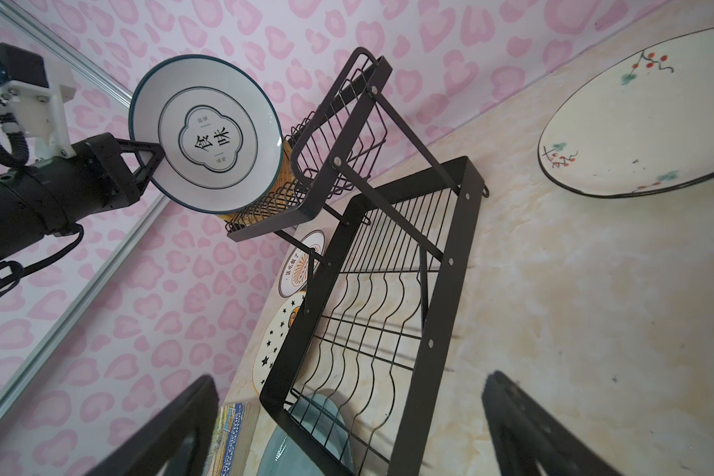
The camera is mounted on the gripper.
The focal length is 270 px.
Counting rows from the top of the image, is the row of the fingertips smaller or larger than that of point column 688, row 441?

The row number is smaller for the fingertips.

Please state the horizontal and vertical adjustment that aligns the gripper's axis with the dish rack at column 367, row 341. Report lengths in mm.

The alignment correction needed for the dish rack at column 367, row 341 in the gripper's frame is 36 millimetres to the right and 254 millimetres down.

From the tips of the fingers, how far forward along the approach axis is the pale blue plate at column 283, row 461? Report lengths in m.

Roughly 0.168 metres.

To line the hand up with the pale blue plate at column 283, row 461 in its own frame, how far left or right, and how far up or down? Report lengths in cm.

It's 9.7 centimetres to the left and 39.9 centimetres down in the gripper's frame.

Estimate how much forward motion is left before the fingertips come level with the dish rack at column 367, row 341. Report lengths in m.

Approximately 0.257 metres.

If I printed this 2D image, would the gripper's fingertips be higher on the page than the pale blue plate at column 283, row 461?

Yes.

